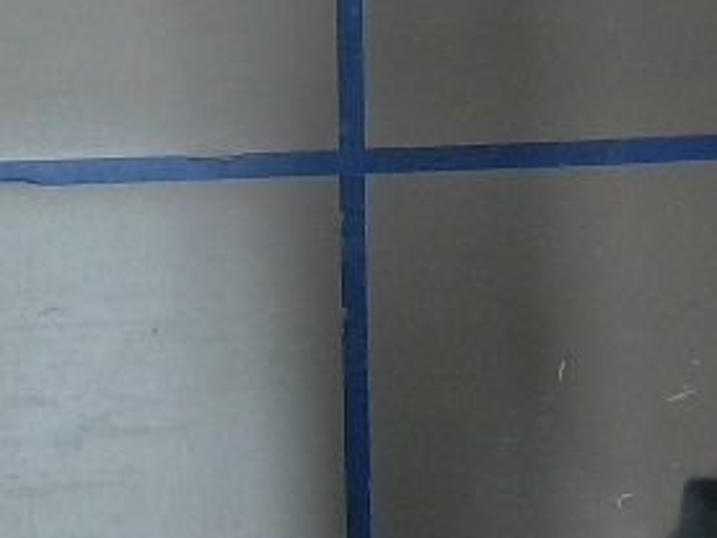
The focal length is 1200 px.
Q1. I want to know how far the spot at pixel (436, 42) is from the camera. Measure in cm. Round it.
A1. 46

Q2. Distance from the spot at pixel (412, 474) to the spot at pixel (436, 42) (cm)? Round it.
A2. 17

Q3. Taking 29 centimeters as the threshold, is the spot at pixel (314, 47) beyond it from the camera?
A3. yes

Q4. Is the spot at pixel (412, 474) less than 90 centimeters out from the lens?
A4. yes

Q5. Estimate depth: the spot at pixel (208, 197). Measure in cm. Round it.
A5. 45

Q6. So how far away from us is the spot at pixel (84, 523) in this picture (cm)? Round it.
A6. 47

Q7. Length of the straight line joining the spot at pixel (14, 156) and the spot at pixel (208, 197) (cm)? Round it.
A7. 8

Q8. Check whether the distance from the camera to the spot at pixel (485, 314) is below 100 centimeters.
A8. yes

